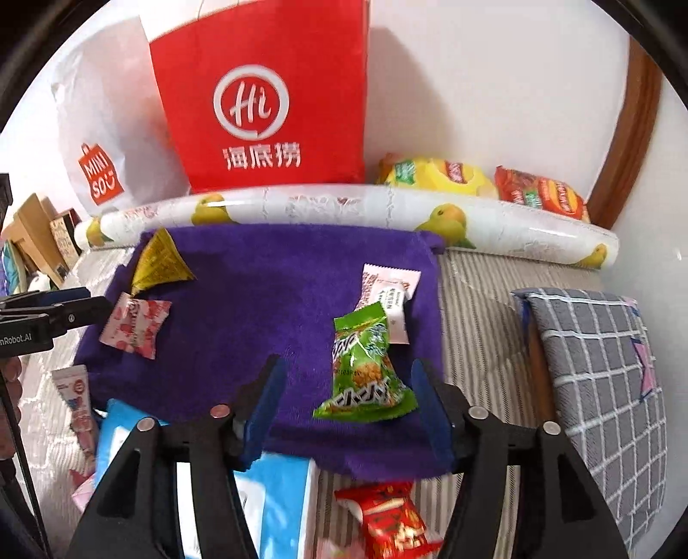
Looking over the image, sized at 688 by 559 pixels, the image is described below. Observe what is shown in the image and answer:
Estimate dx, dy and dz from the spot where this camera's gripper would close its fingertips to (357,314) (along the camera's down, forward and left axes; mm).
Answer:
(-22, 44, -4)

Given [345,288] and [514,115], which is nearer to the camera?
[345,288]

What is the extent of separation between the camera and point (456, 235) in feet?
0.818

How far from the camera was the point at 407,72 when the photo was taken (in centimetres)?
25.4

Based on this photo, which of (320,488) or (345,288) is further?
(345,288)

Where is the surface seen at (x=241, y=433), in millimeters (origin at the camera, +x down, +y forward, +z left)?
(42, 66, 32)

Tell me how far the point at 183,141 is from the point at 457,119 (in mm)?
365

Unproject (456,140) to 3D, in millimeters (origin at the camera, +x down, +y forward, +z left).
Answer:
(-228, 325, -160)

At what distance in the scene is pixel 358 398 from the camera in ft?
0.504

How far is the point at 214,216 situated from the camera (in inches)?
9.81

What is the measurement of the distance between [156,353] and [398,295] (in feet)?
0.761

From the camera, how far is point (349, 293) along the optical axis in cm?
24.3

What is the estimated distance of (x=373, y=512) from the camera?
4.82 inches

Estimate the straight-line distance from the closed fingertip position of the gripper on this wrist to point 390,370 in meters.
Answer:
0.056

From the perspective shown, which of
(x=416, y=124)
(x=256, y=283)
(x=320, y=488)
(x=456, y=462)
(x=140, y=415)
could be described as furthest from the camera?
(x=416, y=124)

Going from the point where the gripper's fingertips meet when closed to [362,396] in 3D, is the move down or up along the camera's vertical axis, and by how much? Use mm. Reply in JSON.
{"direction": "down", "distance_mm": 27}

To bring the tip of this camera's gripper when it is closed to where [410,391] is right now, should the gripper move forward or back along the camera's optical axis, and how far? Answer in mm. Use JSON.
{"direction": "forward", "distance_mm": 49}

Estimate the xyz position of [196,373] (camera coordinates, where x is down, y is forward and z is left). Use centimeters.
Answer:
(6.9, 19.3, 13.1)

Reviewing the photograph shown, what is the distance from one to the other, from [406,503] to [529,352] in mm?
178

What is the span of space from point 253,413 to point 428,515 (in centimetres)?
15.9

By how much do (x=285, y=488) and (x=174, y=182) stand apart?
37.4 centimetres

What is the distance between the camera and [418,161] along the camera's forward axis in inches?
12.12

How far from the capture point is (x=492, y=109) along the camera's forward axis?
27.5cm

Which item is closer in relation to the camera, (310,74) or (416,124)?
(310,74)

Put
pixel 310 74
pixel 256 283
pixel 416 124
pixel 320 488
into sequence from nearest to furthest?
pixel 320 488, pixel 310 74, pixel 256 283, pixel 416 124

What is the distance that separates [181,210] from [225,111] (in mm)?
122

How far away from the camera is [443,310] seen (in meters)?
0.243
